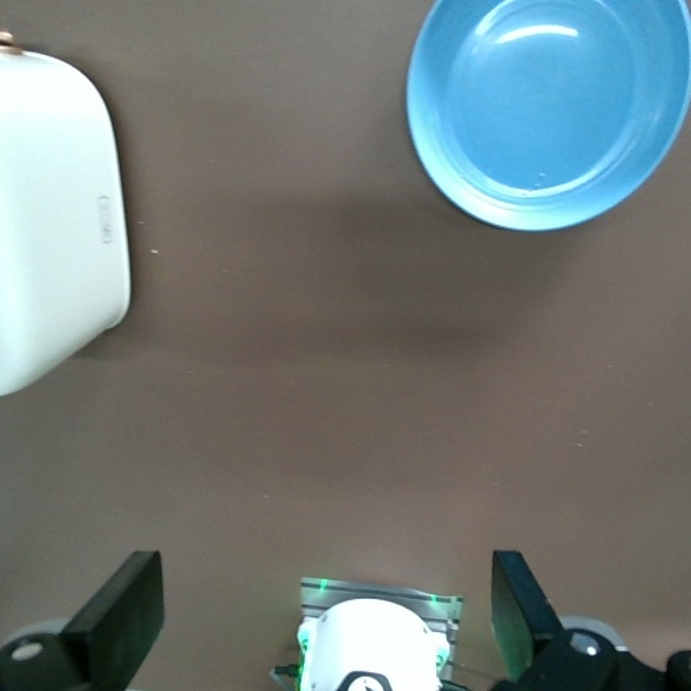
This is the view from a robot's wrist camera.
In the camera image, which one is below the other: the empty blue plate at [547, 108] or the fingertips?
the fingertips
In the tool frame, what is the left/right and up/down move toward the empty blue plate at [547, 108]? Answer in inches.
5.8 inches to the right, 8.8 inches up
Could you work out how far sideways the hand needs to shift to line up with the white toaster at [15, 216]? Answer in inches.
8.3 inches to the left
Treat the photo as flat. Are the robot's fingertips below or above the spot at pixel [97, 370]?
below
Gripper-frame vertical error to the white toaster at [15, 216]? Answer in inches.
5.2 inches up
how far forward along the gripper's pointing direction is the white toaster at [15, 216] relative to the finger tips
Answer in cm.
19.6 centimeters
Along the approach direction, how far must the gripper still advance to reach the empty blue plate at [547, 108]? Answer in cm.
27.4 centimeters
